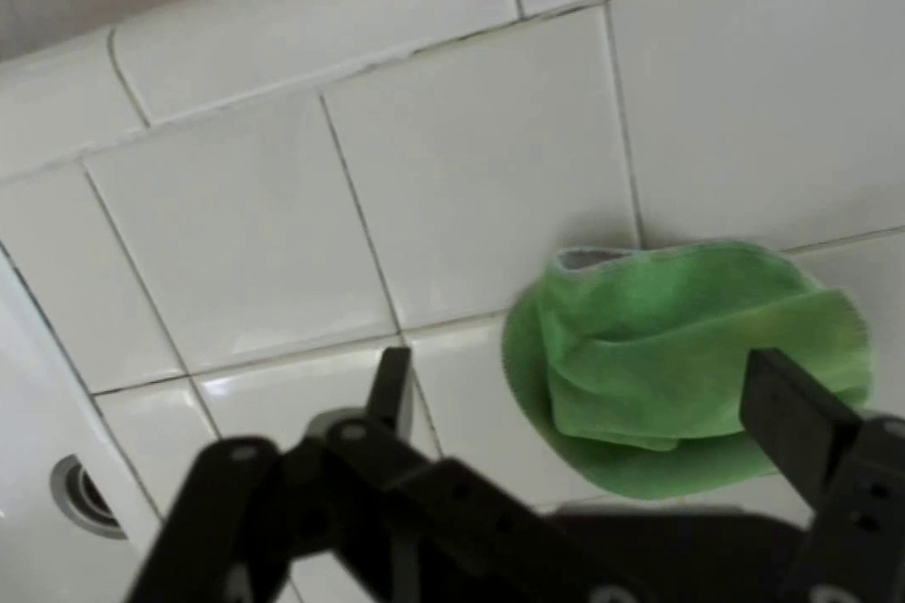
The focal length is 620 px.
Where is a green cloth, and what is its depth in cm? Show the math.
Location: (639, 323)
Edge pixels: (507, 379), (871, 361)
Span in pixels = √((871 − 507)² + (379 − 361)²) = 364 px
Real span ≈ 13.4 cm
Distance from the camera = focal length × real span ÷ span in pixels = 620 × 13.4 ÷ 364 = 22.8 cm
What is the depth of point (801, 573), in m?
0.07
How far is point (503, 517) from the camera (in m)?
0.09
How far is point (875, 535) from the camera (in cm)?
8.1
